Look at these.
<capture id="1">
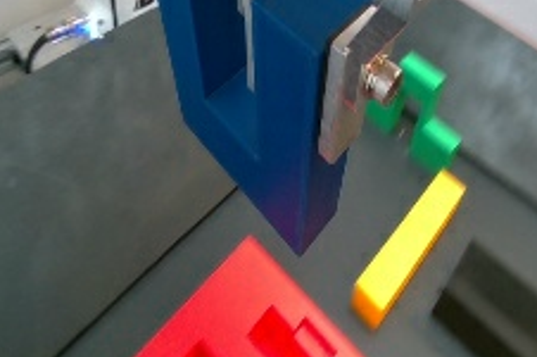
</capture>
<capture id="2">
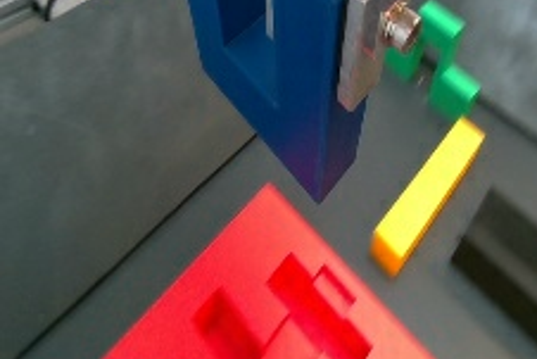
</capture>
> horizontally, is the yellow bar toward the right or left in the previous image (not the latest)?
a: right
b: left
a: right
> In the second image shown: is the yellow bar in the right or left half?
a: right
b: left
a: right
